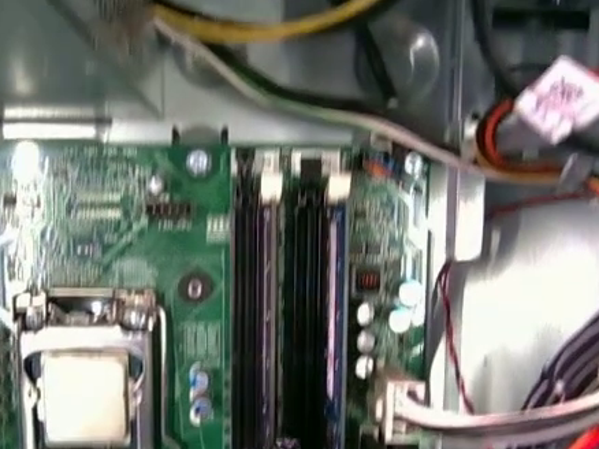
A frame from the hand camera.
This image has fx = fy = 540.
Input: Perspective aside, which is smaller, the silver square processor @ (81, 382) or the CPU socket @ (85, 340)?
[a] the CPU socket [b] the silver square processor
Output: b
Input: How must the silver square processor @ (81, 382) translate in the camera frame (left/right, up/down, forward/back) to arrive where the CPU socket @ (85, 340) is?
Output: 0.2 centimeters to the right, 1.5 centimeters up and 0.0 centimeters back.
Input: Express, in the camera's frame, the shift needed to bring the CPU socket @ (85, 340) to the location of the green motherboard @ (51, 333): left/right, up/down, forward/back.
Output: 1.2 centimeters to the left, 0.2 centimeters up and 0.0 centimeters back.
